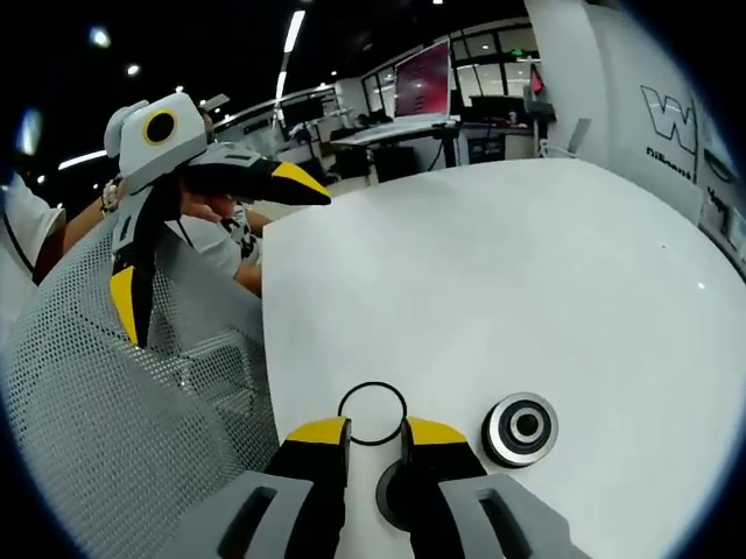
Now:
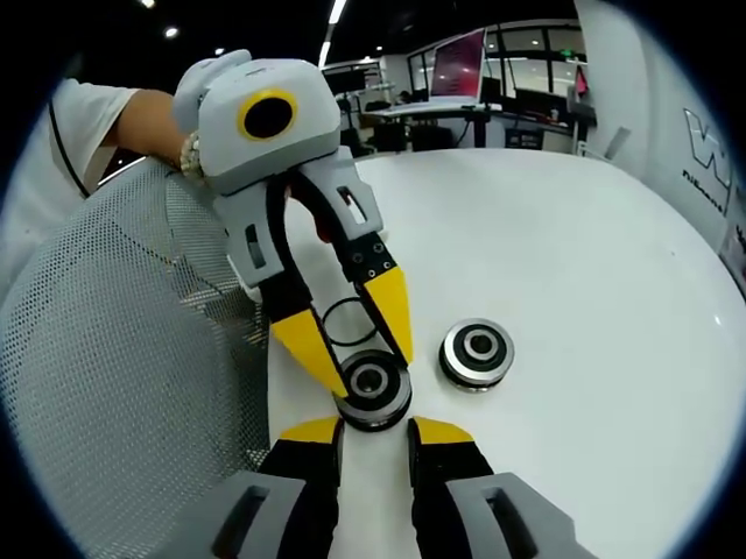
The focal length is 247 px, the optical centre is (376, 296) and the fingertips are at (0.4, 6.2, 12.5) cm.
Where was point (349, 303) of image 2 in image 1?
[368, 386]
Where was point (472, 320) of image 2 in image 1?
[511, 390]
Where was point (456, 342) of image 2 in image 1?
[500, 427]
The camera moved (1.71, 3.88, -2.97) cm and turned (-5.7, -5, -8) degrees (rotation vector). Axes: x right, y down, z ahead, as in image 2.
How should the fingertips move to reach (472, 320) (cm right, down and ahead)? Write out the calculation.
Match in image 1: (511, 390)
Lens distortion: too large to triangulate
Depth ≈ 14.0 cm
Right of the camera ≈ 5.8 cm
Down from the camera ≈ 1.5 cm
From the fingertips = (right, down, depth) − fingertips = (5.8, 1.5, 14.0) − (0.4, 6.2, 12.5) = (5.4, -4.7, 1.5) cm
Between the fingers? no
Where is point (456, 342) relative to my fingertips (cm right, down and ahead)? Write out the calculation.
Match in image 1: (500, 427)
Lens distortion: too large to triangulate
Depth ≈ 13.2 cm
Right of the camera ≈ 4.5 cm
Down from the camera ≈ 2.6 cm
From the fingertips = (right, down, depth) − fingertips = (4.5, 2.6, 13.2) − (0.4, 6.2, 12.5) = (4.1, -3.6, 0.7) cm
Between the fingers? no
